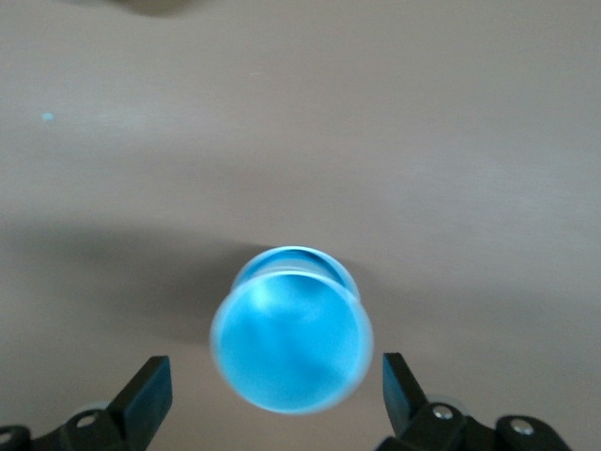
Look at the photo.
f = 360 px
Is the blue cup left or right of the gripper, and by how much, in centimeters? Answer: right 0.5 centimetres
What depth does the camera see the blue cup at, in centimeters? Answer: 27.8 centimetres
